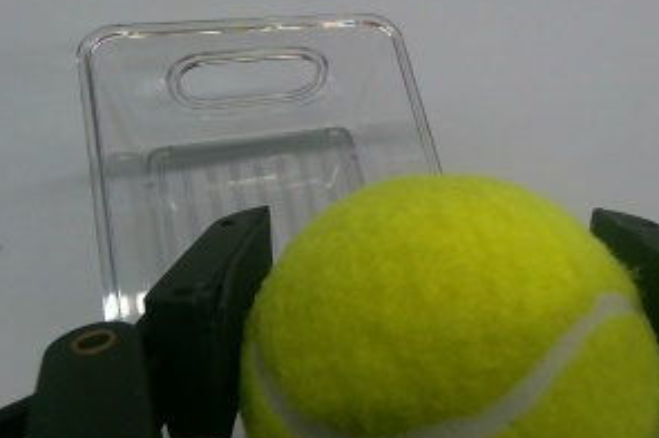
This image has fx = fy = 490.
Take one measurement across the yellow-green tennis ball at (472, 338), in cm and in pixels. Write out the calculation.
True span ≈ 6.2 cm
Opposite edges: (246, 338), (653, 338)
Apparent span = 653 - 246 = 407 px
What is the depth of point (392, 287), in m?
0.065
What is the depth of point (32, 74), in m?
0.215
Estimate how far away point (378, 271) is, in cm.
6.6
